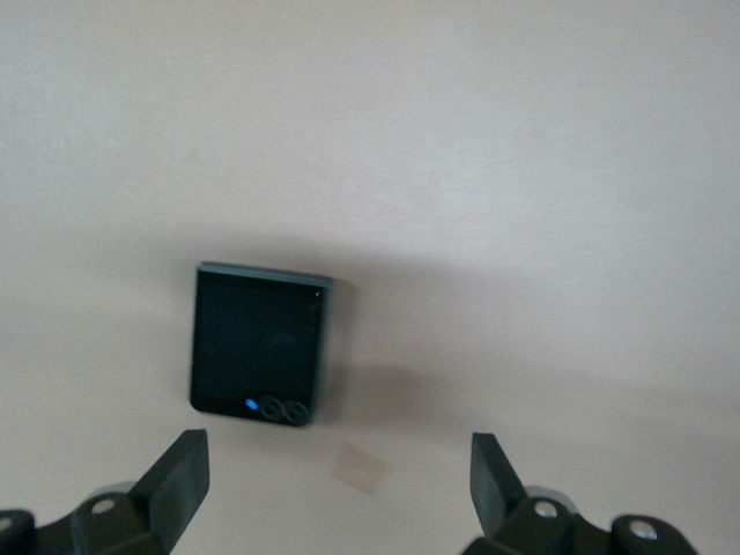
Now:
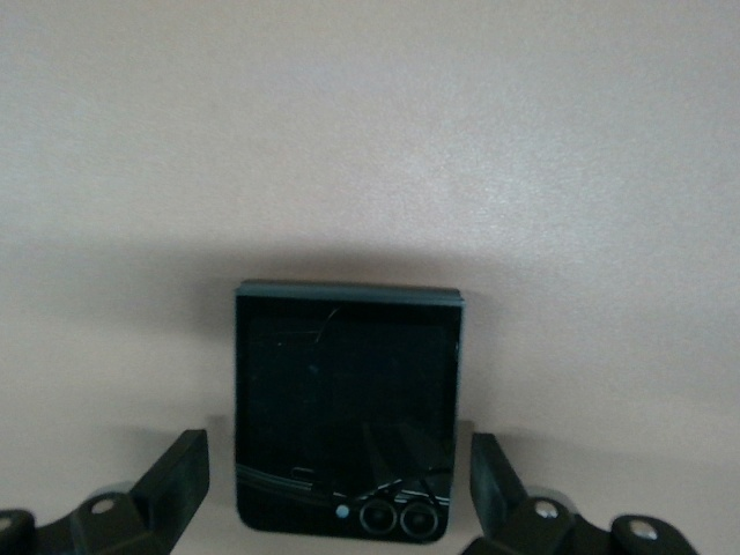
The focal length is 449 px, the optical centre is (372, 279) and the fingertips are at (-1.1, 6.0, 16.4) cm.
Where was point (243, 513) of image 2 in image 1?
[192, 402]
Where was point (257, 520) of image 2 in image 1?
[199, 405]
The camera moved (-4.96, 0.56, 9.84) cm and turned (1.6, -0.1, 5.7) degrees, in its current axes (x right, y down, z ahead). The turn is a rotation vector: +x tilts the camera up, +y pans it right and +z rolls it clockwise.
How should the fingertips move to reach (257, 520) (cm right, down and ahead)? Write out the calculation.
Same point in image 1: (199, 405)
Lens distortion: small
Corrected for the turn = (199, 405) rotated by (-1.6, 0.1, -5.7) degrees = (212, 435)
Shift in y = 435 − 520 = -85 px
Pixels from centre = 435 − 279 = 156 px
Depth = (focal length × move down − pixels from centre × move ahead) / shift = (449 × 0.56 − 156 × 9.84) / (-85) = (251.44 − 1535.04) / (-85) = -1283.6 / (-85) = 15.1 cm
Right of the camera ≈ -4.0 cm
Down from the camera ≈ 8.2 cm
From the fingertips = (right, down, depth) − fingertips = (-4.0, 8.2, 15.1) − (-1.1, 6.0, 16.4) = (-2.9, 2.2, -1.3) cm
If I closed now, would that point be between the fingertips? no
